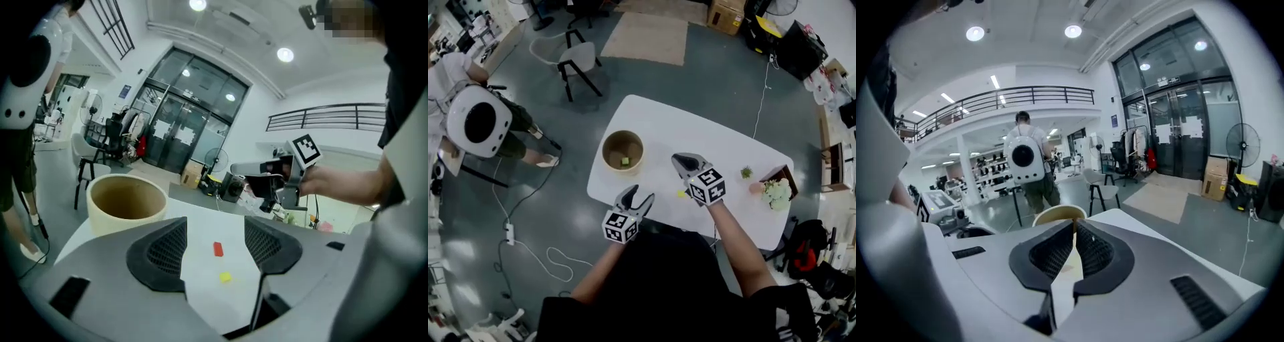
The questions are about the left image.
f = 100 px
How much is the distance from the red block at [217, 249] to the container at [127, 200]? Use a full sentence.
The red block at [217, 249] and the container at [127, 200] are 0.36 m apart.
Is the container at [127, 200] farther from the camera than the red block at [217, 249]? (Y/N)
N.
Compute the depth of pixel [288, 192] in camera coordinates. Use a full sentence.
The estimated depth of pixel [288, 192] from the camera is 0.18 m.
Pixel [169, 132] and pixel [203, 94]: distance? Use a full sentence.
A straight line from pixel [169, 132] to pixel [203, 94] would be 1.79 m long.
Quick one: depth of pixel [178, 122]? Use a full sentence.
Pixel [178, 122] appears at a camera distance of 3.07 m.
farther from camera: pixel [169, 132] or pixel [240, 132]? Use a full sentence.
Of pixel [169, 132] and pixel [240, 132], the camera is farther from pixel [240, 132].
